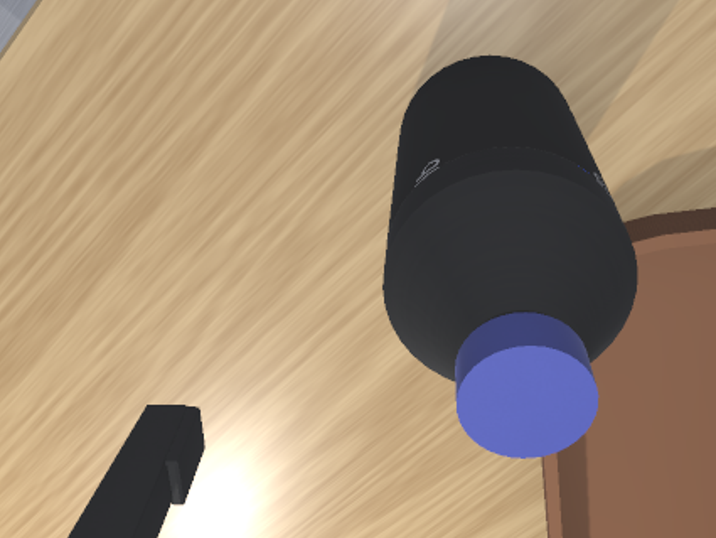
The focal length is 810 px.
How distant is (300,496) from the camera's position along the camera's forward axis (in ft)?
1.339

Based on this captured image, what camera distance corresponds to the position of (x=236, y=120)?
31.7 cm

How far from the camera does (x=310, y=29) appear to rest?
29.8 centimetres

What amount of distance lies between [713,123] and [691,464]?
16.7 cm

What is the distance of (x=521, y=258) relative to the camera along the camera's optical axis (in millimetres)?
185

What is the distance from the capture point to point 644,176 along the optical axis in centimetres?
31.3

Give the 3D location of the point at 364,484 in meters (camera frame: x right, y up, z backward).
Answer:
(0.004, -0.108, -0.401)

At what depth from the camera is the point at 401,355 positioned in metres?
0.362

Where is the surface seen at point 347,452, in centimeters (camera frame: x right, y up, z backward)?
(-0.5, -9.0, -39.2)

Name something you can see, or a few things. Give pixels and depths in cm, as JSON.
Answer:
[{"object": "bottle", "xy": [506, 253], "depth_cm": 18.6}]

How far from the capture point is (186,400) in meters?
0.384

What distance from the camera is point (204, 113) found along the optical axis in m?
0.316
